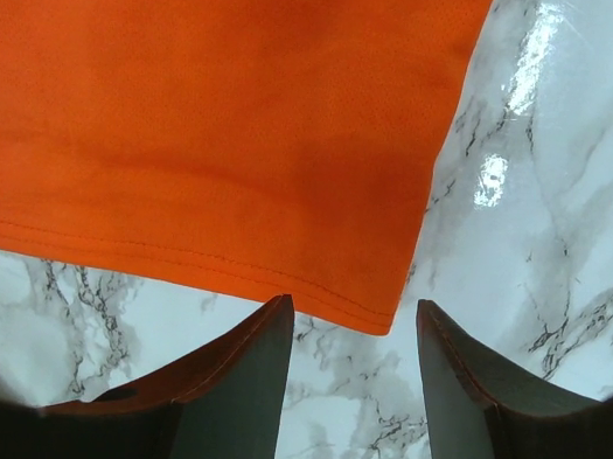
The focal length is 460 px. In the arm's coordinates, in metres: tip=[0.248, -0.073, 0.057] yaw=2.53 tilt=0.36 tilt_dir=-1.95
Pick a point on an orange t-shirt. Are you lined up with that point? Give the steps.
Orange t-shirt: pixel (229, 130)
Where the gripper would land: (363, 250)
Gap right in the picture ≈ -0.046 m
Gap up in the picture ≈ 0.048 m
Picture right, in the arm's axes = (cos(yaw), sin(yaw)) = (cos(2.53), sin(2.53)) = (-0.819, 0.574)
Picture up, in the arm's axes = (-sin(yaw), cos(yaw)) = (-0.574, -0.819)
Move = gap right × picture right + gap up × picture up = -0.046 × (-0.819, 0.574) + 0.048 × (-0.574, -0.819) = (0.010, -0.066) m
New position = tip + move = (0.248, -0.073) + (0.010, -0.066) = (0.258, -0.139) m
Length of the move = √(0.010² + (-0.066)²) = 0.067 m
Lined up (within 0.02 m)? 0.067 ≥ 0.02, so no
